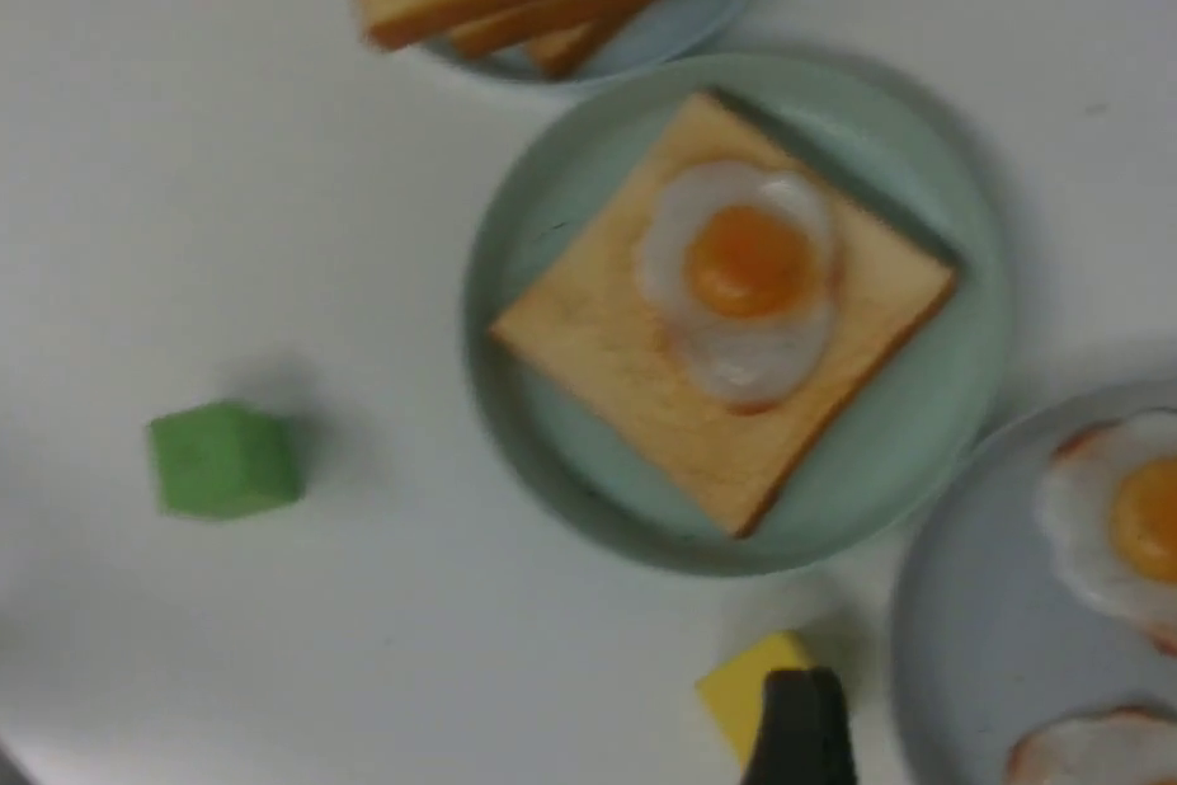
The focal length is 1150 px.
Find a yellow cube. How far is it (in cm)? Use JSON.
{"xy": [731, 687], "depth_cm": 35.7}
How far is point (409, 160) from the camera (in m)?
0.448
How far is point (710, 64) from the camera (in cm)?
40.7
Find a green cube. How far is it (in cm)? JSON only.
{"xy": [224, 459], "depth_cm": 40.6}
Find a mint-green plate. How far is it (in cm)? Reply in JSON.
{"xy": [877, 465], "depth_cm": 39.1}
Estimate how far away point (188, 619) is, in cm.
43.8
